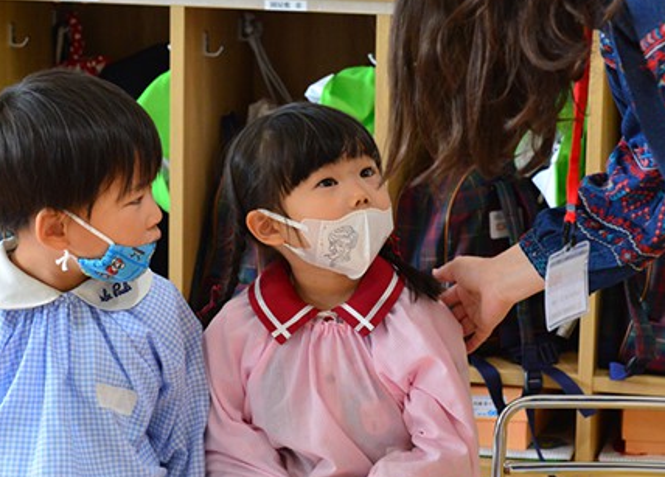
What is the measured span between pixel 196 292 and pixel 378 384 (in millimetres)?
979

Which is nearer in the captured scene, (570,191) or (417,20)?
(417,20)

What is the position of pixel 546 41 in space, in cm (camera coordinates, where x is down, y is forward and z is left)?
(-18, 130, -19)

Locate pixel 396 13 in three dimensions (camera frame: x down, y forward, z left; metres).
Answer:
(-0.22, 1.39, -0.06)

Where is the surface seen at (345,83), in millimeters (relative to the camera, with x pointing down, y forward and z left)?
(-313, 2894, -27)

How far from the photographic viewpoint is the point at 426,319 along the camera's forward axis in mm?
2063

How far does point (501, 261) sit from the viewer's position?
2051mm

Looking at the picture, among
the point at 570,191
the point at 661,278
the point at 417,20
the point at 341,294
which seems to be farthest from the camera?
the point at 661,278

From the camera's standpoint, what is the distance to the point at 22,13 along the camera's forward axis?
10.2ft

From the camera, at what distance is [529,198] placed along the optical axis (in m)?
2.91

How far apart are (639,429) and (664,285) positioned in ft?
1.03

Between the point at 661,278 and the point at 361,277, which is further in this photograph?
the point at 661,278

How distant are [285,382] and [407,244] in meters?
0.90

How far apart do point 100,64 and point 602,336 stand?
1249 mm

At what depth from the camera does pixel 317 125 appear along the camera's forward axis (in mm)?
2089

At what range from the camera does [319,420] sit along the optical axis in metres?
2.03

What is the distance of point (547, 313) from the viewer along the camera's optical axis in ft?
5.98

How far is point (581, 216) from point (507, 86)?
53cm

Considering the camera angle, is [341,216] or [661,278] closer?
[341,216]

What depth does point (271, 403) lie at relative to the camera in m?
2.05

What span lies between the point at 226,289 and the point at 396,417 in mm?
848

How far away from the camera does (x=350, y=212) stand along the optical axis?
81.0 inches

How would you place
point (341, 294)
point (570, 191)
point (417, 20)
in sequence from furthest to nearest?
point (341, 294) > point (570, 191) > point (417, 20)
